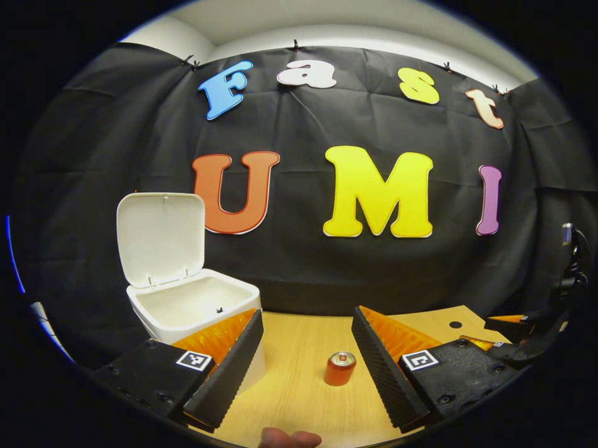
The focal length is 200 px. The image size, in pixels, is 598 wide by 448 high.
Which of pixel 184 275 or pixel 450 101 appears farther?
pixel 450 101

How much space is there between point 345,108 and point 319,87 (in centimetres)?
14.2

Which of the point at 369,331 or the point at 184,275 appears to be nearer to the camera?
the point at 369,331

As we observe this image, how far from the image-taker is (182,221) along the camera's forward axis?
0.340 meters

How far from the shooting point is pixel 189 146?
59.8 cm

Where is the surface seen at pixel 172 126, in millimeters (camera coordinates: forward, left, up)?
(578, 510, 436)

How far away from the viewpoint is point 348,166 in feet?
1.709

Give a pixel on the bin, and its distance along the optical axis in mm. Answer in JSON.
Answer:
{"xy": [196, 311], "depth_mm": 363}

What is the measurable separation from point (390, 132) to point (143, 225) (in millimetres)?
672

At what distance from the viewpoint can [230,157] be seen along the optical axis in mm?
584

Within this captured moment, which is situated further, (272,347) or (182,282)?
(272,347)

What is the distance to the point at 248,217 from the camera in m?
0.578

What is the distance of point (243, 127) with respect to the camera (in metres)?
0.581

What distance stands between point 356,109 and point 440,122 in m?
0.315

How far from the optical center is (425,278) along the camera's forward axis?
518mm

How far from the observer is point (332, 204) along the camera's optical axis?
0.540 metres

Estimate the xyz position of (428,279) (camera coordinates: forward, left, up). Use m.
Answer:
(0.518, -0.415, -0.204)

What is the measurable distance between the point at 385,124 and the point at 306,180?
326 millimetres
